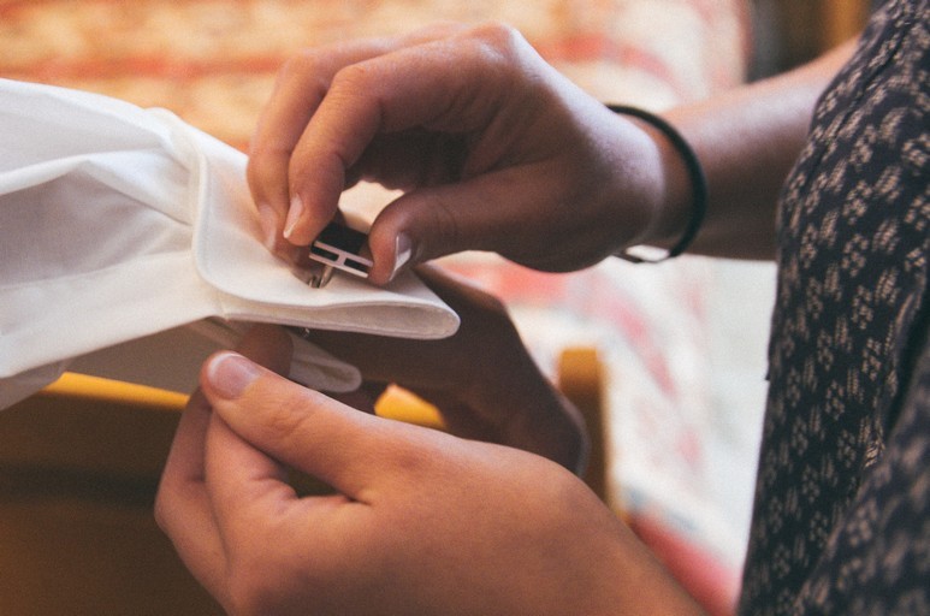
Of the spot at x=723, y=167 and the spot at x=424, y=70, the more distant from the viewpoint is the spot at x=723, y=167.
Relative to the camera, the black beaded bracelet sits at a depth of 52 centimeters.
The actual distance between the spot at x=424, y=70 and the black beaded bracelet at x=692, y=175 is close to 15 centimeters.
The camera sees the spot at x=342, y=249 at a depth of 41 centimeters.
